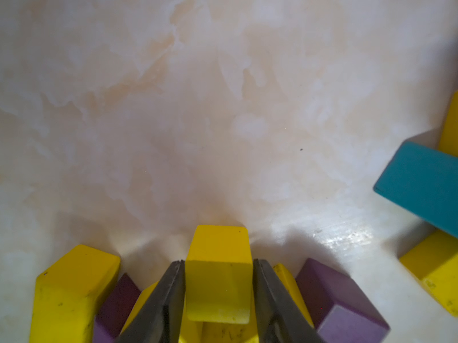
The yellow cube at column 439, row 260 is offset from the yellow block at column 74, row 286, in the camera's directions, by 18 cm right, 1 cm up and 0 cm forward.
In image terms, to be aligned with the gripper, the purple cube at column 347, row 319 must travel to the left.
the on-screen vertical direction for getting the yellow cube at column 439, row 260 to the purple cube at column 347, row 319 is down
